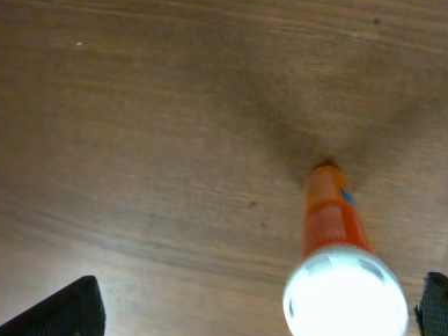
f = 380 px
To bring the fingertips to the white cap seen at x=345, y=305, the gripper must move 24 mm to the right, 11 mm down and 7 mm forward.
